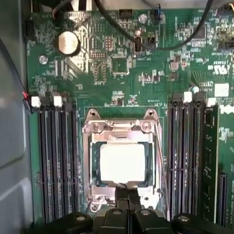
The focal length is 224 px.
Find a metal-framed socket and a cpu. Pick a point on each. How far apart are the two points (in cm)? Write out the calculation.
Metal-framed socket: pixel (120, 123), depth ≈ 21.0 cm
Cpu: pixel (122, 163), depth ≈ 21.2 cm
Offset in the image plane ≈ 3.8 cm
Depth offset = 21.2 - 21.0 = 0.2 cm
Total distance = sqrt(offset in the image plane^2 + depth offset^2) = sqrt(3.8^2 + 0.2^2) = 3.8 cm
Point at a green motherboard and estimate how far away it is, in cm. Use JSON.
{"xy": [110, 55], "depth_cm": 21.1}
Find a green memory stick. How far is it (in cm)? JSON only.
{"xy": [210, 156], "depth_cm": 19.6}
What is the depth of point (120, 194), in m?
0.15
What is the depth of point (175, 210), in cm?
22.0
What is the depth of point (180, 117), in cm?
21.0
